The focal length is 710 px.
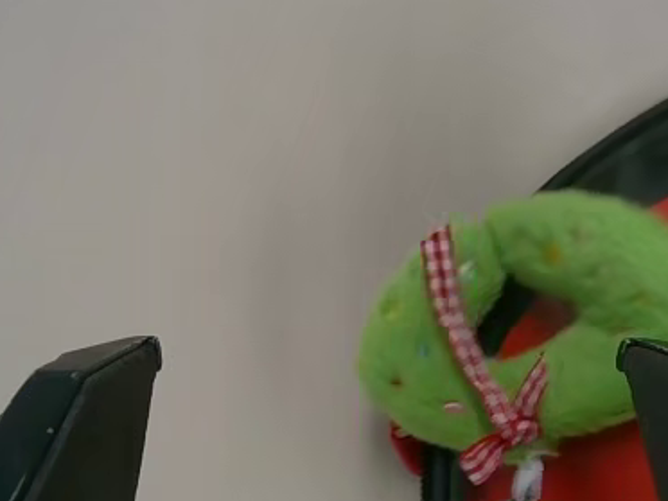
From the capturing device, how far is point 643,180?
162mm

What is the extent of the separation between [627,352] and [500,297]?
0.198 feet

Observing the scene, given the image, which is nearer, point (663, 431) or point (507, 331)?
point (663, 431)

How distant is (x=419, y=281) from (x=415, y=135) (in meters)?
0.067

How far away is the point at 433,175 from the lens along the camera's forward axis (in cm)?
20.7

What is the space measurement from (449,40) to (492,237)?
0.275ft

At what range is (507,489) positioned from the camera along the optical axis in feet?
0.522

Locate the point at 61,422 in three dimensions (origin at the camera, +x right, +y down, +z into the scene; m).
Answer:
(-0.027, 0.017, 0.069)

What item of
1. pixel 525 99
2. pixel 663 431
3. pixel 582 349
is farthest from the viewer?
pixel 525 99

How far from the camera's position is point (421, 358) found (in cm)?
16.0

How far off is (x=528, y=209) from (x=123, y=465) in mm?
104

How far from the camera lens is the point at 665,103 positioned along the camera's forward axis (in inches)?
6.48

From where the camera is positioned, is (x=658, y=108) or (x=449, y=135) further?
(x=449, y=135)

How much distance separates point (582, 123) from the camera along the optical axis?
185mm

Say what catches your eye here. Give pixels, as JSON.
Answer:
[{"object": "green ring tag", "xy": [550, 324]}]

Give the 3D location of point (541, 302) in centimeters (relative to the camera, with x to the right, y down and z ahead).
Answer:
(4.8, 1.2, 16.3)

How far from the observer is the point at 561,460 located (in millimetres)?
153

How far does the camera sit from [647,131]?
16.5cm
